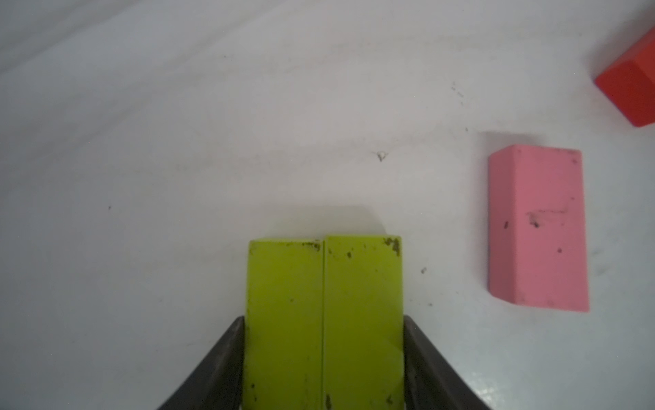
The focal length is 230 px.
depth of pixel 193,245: 106mm
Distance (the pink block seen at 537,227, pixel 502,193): 17mm
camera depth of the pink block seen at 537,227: 92mm
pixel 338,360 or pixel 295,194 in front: Pixel 338,360
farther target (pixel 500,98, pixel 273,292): Pixel 500,98
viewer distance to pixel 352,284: 88mm
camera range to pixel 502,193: 99mm
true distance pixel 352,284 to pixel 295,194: 45mm
